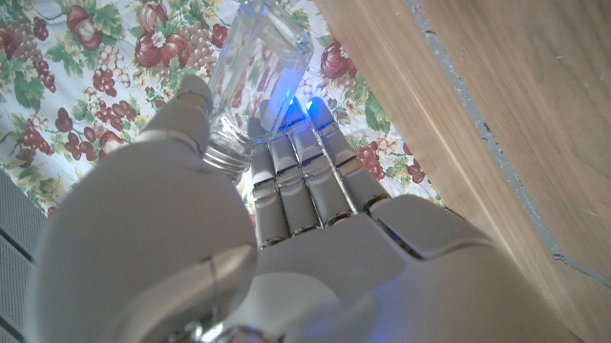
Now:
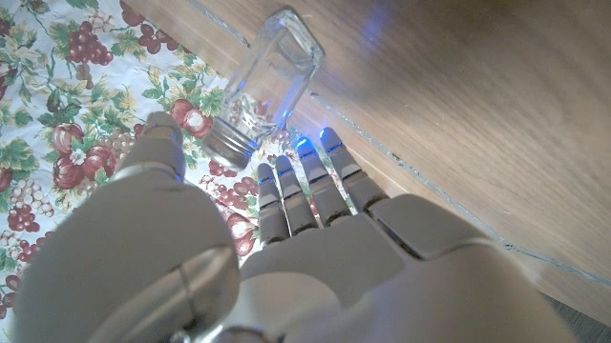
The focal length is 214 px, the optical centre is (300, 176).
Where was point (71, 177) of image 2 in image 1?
[149, 57]
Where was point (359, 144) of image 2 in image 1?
[444, 107]
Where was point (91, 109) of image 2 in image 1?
out of view
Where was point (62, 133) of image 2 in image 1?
[149, 11]
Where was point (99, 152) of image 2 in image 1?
[177, 41]
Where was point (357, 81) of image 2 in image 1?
[510, 17]
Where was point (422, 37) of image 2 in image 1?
out of view
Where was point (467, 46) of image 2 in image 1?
out of view
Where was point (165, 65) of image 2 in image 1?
out of view
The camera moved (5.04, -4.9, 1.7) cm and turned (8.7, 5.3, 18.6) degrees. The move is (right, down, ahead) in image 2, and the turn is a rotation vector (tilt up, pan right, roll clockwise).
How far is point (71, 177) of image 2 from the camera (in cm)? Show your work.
In image 1: (149, 57)
Lens distortion: small, but non-square pixels can throw off triangulation
Depth by eye ≈ 45.1 cm
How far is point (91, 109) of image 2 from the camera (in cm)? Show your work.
In image 1: out of view, so can't triangulate
Depth by eye ≈ 44.8 cm
